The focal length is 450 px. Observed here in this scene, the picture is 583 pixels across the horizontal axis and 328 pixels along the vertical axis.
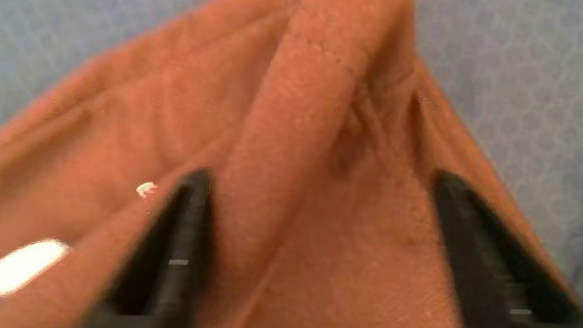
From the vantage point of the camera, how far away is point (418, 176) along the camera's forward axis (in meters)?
0.130

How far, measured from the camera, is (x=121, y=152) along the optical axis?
0.140 metres

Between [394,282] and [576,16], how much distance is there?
10.8 cm

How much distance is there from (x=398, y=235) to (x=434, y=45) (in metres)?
0.068

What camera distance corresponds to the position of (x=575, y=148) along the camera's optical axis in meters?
0.144

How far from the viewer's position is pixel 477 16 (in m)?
0.153

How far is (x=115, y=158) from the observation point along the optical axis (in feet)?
0.459

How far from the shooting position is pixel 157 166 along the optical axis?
0.138 m

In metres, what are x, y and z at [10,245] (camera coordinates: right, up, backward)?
(-0.090, -0.026, -0.138)

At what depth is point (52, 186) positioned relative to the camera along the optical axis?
14.1 centimetres

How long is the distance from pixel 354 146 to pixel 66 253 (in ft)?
0.295

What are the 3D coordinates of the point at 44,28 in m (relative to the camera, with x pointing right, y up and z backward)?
(-0.093, 0.051, -0.168)

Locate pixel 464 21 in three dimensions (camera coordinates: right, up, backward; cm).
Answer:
(5.9, 4.8, -15.4)

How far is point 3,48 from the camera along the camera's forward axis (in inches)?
6.57

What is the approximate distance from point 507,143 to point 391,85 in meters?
0.050

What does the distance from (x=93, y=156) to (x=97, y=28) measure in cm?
5.6

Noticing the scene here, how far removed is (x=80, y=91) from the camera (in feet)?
0.479
